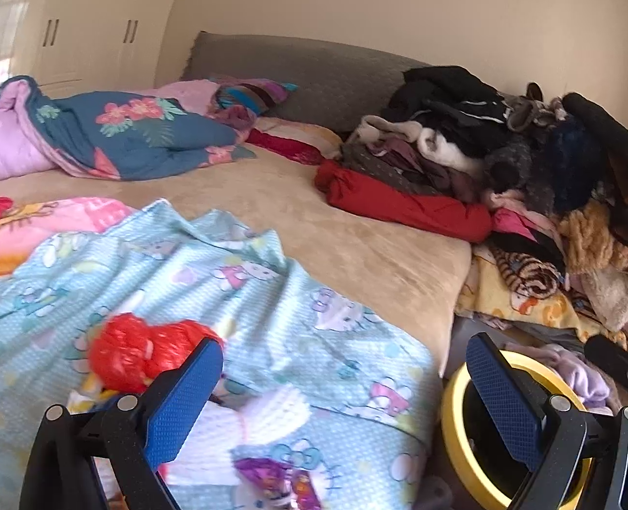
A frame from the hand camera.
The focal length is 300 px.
Operator: Depth of the spot at pixel (414, 221) from the viewer?
Robot: 78.1 cm
Operator: Ranking the spot at pixel (406, 461) and the spot at pixel (475, 499) by distance from the camera, which comes out farther?
Robot: The spot at pixel (406, 461)
Operator: How far does the spot at pixel (451, 78) lie from the point of view of this shot?
Robot: 90.8 cm
